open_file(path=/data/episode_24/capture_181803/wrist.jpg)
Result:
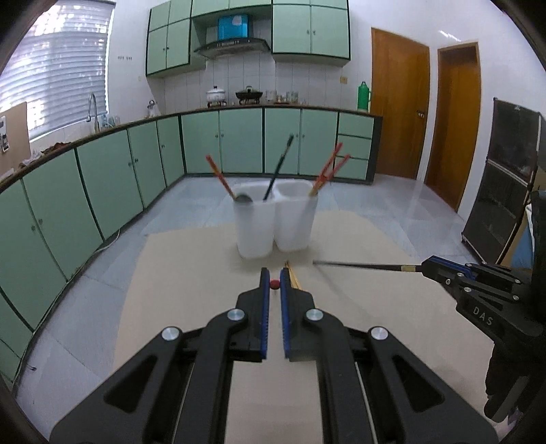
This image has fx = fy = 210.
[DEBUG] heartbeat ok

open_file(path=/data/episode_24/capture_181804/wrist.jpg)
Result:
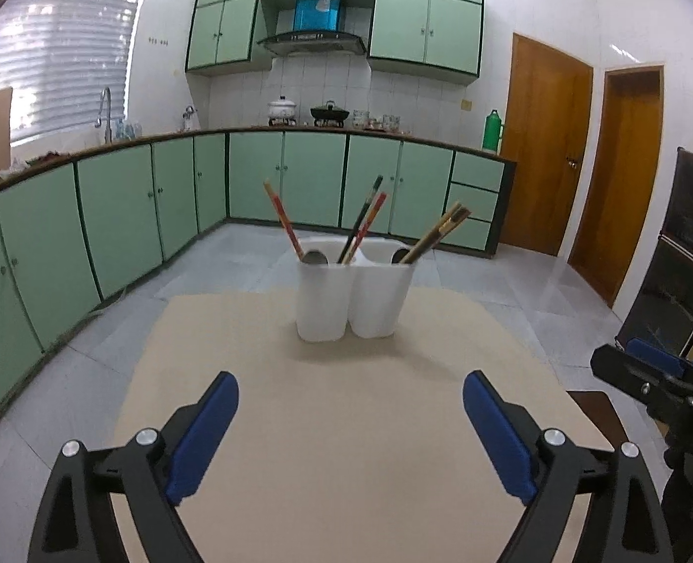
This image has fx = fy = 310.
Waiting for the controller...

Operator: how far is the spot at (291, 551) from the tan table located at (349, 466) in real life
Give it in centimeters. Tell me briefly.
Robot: Roughly 10 cm in a straight line.
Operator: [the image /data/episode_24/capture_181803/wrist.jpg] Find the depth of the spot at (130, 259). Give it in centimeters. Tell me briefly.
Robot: I'd say 108 cm.
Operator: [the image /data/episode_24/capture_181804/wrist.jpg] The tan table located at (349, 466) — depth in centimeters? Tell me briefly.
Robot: About 25 cm from the camera.
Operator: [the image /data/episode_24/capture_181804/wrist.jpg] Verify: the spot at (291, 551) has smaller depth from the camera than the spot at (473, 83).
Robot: yes
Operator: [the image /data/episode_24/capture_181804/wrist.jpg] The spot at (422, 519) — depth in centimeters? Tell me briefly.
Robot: It's roughly 20 cm from the lens.
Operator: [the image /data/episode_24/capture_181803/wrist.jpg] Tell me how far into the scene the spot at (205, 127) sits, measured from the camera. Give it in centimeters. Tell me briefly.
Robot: Close to 199 cm.
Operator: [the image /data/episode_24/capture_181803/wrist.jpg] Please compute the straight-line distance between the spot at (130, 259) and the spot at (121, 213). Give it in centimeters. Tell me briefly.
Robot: Looks like 44 cm.
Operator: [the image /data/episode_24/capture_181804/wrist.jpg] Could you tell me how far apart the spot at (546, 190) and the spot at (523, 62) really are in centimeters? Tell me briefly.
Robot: About 125 cm apart.
